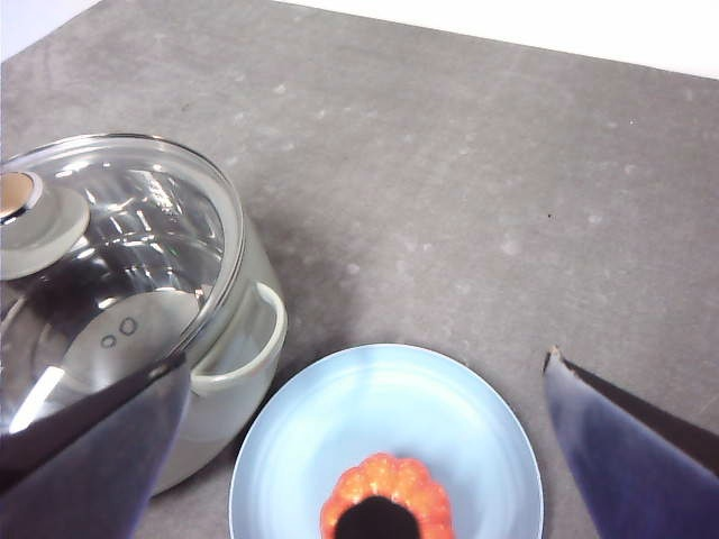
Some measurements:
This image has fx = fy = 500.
Give the sideways, vertical and forward/back distances from the fingertips to the plate at (382,417).
Options: right: 0 inches; down: 7 inches; forward: 8 inches | right: 0 inches; up: 7 inches; forward: 8 inches
right: 0 inches; down: 7 inches; forward: 8 inches
